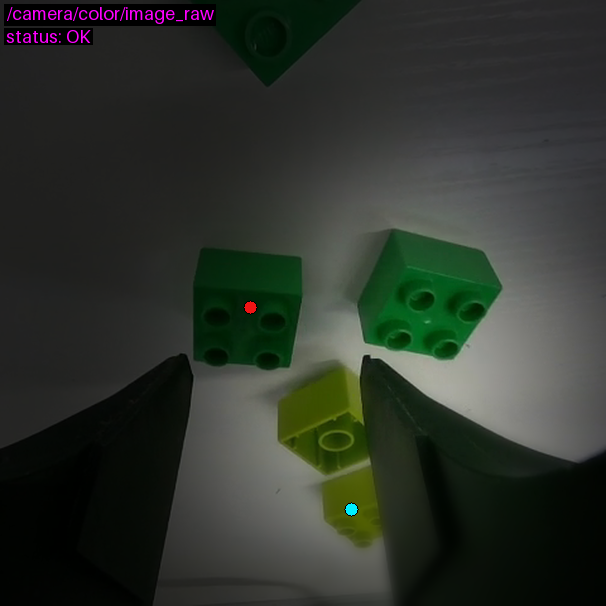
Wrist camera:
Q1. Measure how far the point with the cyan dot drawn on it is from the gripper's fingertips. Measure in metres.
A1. 0.112 meters

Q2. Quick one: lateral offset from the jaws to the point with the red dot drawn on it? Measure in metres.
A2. 0.006 meters left

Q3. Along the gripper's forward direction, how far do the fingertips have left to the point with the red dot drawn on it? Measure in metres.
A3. 0.009 meters

